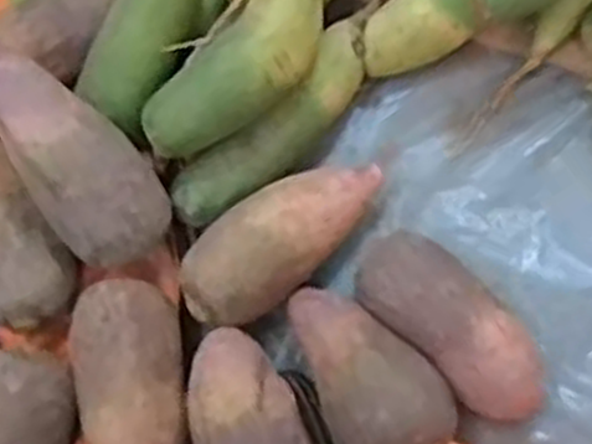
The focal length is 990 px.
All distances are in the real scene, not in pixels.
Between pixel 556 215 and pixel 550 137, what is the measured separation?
0.061 m

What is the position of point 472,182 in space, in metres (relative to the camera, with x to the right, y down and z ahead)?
(0.129, -0.029, 0.727)

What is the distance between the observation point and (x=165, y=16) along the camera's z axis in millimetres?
693

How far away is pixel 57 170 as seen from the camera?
0.637 metres

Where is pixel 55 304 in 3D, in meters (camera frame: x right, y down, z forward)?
(-0.165, 0.056, 0.682)

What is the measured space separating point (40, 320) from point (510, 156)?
1.175 feet

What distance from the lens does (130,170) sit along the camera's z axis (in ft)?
2.136

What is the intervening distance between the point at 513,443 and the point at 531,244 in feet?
0.464

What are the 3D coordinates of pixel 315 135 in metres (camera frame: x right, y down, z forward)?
(0.015, -0.063, 0.726)

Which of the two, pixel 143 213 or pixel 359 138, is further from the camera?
pixel 359 138

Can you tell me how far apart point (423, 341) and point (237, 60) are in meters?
0.223

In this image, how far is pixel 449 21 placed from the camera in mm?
724

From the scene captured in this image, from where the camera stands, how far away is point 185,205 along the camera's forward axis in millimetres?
687

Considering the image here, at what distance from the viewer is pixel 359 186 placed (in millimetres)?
697

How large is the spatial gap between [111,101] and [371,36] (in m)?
0.197

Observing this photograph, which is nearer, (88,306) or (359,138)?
(88,306)

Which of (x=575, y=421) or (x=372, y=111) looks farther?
(x=372, y=111)

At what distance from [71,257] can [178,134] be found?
11.4cm

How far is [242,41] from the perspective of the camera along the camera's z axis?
65.5 cm

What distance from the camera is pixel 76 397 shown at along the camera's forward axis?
0.643 m

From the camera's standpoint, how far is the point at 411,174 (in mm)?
738
